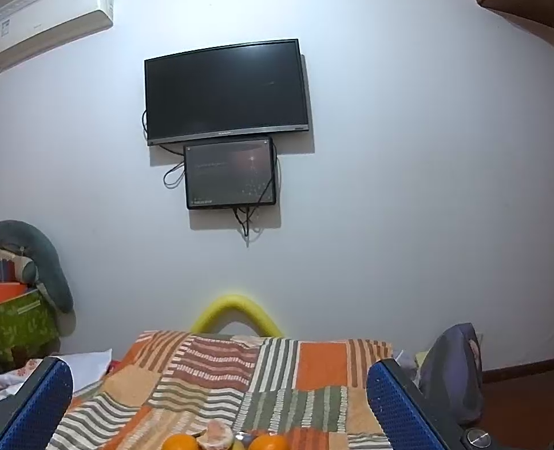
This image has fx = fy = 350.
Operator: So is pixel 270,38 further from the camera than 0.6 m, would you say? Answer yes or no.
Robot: yes
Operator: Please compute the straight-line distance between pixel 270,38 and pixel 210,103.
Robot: ~0.45 m
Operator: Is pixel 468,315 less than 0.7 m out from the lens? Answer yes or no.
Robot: no
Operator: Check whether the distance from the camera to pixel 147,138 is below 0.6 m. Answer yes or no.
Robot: no
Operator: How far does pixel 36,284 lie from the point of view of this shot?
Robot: ~1.50 m
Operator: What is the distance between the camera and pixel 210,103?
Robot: ~1.49 m
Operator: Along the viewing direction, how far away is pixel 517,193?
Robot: ~1.51 m
